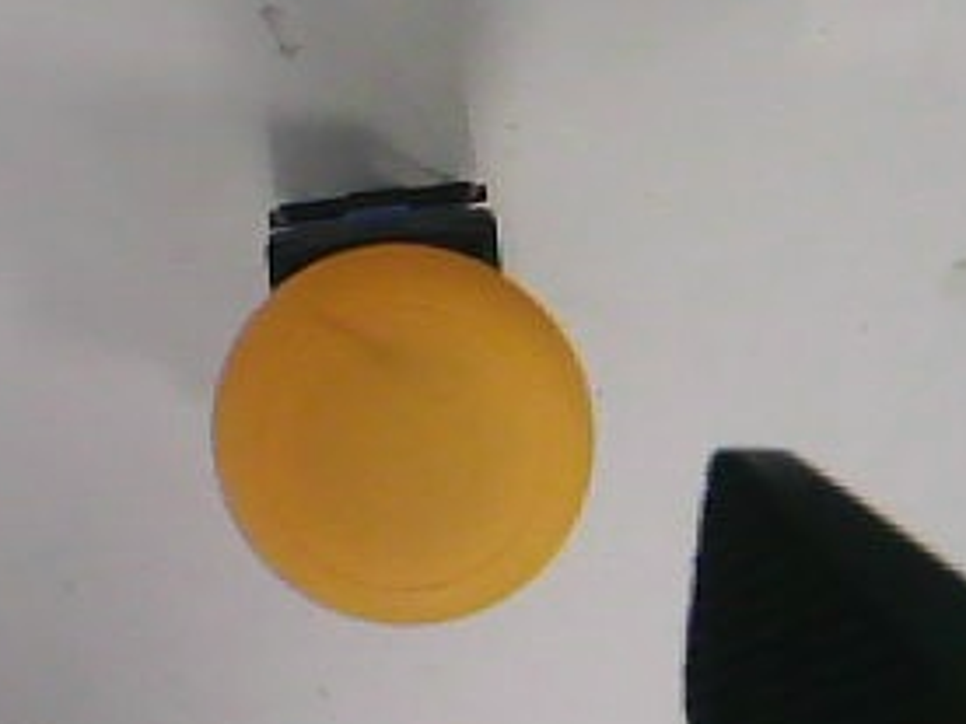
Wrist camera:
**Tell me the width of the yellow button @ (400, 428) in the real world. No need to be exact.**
4 centimeters

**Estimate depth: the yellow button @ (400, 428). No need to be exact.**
17 centimeters

